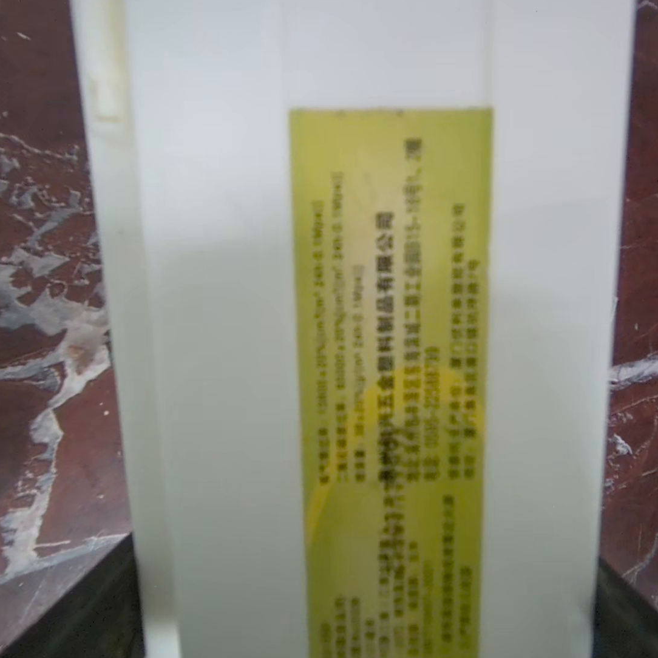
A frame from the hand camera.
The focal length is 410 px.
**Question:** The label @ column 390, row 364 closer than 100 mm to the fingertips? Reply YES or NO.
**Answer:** YES.

